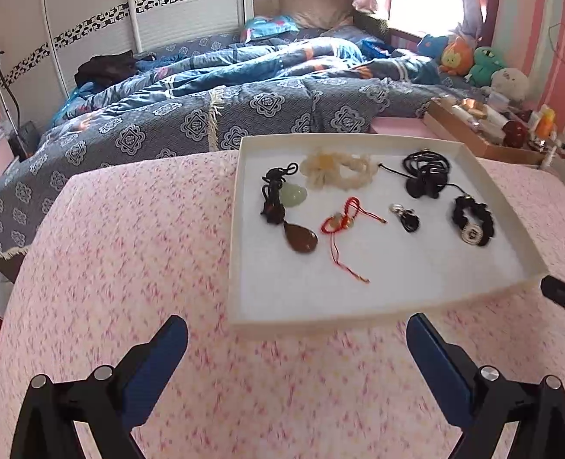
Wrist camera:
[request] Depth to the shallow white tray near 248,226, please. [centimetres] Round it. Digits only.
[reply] 27
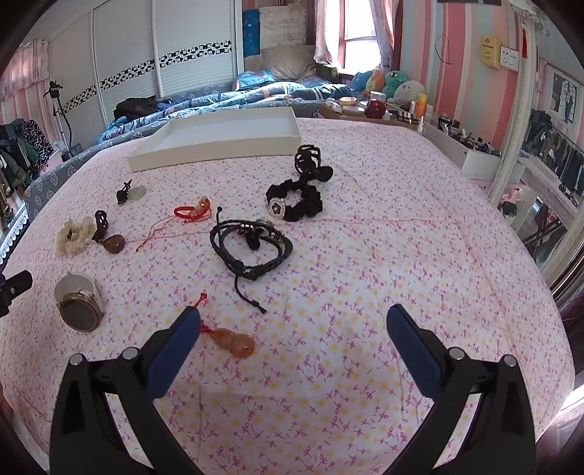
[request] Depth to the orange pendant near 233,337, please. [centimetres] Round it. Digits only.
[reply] 14
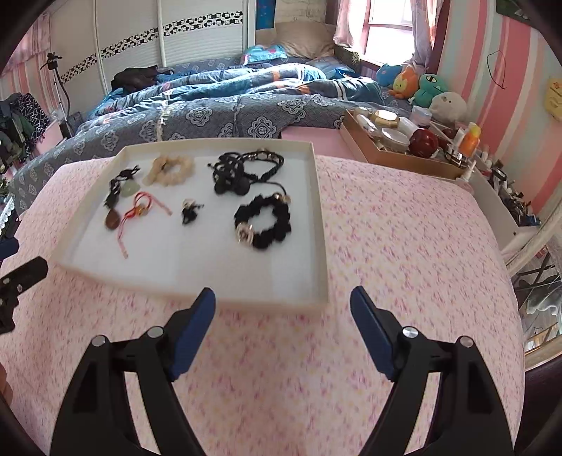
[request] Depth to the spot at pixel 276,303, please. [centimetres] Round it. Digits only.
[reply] 16
